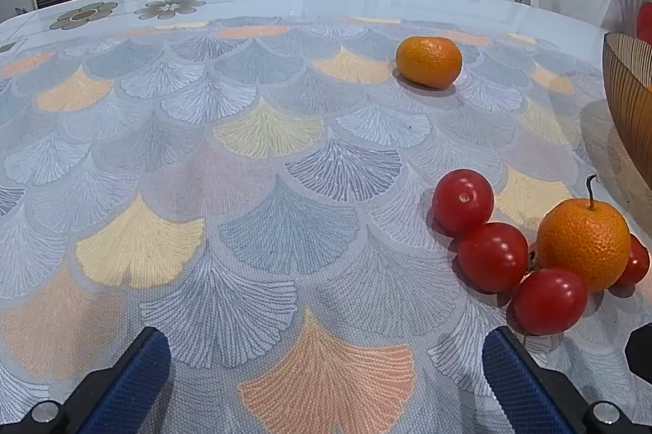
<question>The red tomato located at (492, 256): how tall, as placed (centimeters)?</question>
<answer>~2.2 cm</answer>
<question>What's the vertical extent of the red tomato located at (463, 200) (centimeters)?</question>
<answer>~2.5 cm</answer>
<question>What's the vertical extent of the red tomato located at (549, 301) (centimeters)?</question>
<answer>~2.6 cm</answer>
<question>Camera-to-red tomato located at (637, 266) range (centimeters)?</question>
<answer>~14.4 cm</answer>
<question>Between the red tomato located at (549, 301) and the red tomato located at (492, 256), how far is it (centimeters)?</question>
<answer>~2.8 cm</answer>
